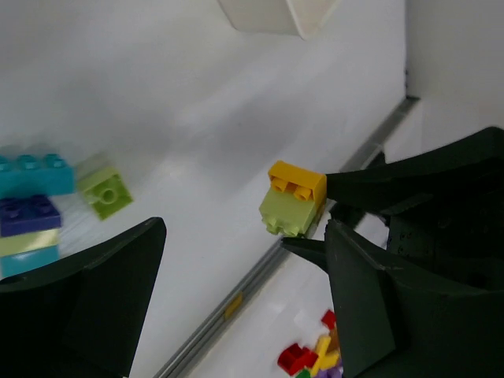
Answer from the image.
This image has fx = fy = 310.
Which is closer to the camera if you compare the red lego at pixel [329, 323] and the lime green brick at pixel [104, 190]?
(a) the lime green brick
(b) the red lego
a

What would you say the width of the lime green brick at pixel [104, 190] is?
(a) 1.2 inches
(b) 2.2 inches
a

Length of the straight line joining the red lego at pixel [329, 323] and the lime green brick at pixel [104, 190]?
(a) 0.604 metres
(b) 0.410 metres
a

